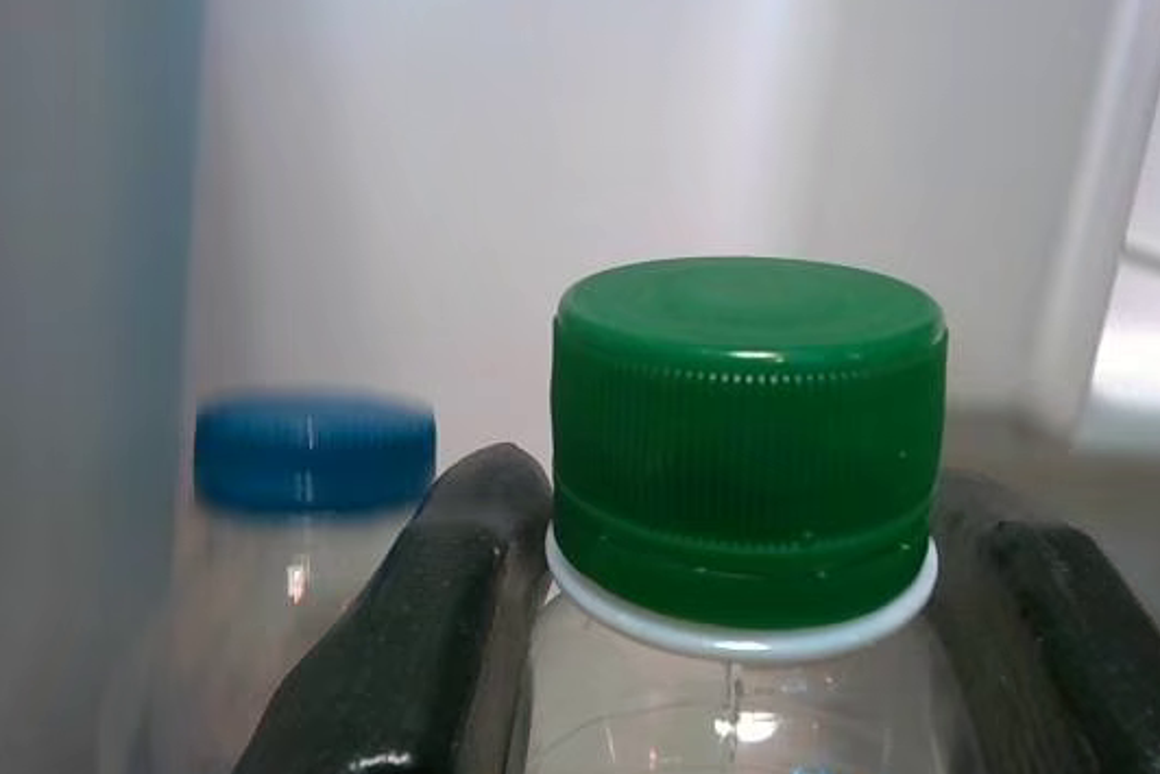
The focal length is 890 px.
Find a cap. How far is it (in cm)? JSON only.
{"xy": [751, 437], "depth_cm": 6.0}
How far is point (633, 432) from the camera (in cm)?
6.3
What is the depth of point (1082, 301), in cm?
18.2
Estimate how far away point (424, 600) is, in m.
0.065
